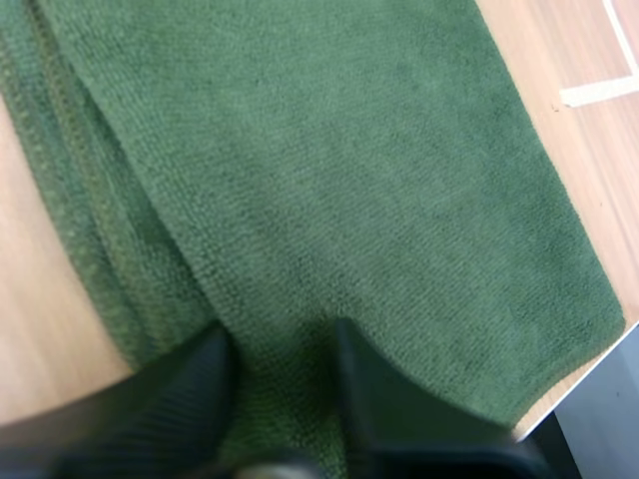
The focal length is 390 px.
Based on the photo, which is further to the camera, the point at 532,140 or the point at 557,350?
the point at 532,140

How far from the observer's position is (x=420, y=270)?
149 millimetres

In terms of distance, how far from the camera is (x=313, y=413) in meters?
0.120

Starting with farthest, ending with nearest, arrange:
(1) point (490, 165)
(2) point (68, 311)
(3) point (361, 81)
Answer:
(1) point (490, 165) > (3) point (361, 81) > (2) point (68, 311)

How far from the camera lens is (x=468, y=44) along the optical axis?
192 millimetres

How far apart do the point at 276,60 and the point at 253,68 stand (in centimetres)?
1.0

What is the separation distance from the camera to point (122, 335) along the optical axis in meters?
0.105

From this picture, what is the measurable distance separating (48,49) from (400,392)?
0.129 metres

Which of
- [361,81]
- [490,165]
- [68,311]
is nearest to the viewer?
[68,311]

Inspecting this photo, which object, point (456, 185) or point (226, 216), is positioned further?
point (456, 185)

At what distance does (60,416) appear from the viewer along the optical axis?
0.063 m

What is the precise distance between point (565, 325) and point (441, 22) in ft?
0.514

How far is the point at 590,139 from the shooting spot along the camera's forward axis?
0.825ft

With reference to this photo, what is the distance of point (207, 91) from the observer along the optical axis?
12.7 centimetres

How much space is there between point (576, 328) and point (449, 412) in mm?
156

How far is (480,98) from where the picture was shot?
18.8 centimetres

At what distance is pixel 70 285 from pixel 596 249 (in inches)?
10.44

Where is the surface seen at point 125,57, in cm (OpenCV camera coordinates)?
(-6.1, -5.4, 11.6)

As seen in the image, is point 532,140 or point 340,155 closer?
point 340,155

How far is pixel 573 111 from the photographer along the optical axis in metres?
0.248

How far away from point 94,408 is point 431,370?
11.1cm

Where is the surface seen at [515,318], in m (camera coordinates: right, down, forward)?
(0.082, 0.036, 0.167)

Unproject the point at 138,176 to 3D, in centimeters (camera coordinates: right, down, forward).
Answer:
(-5.4, -1.7, 11.0)
